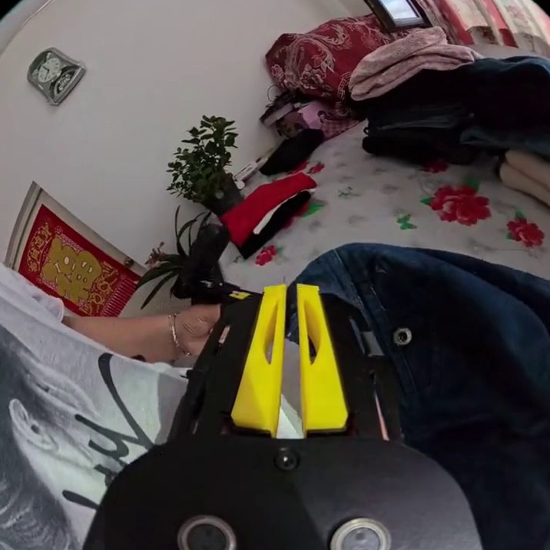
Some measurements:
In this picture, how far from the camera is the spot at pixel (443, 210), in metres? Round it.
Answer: 0.35 m.
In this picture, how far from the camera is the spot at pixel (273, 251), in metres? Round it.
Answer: 0.60 m.
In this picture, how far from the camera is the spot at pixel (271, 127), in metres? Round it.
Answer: 1.10 m.
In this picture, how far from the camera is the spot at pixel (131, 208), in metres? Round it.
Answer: 1.02 m.
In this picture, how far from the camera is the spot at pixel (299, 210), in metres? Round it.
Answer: 0.64 m.
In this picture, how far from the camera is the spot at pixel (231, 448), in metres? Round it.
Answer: 0.04 m.
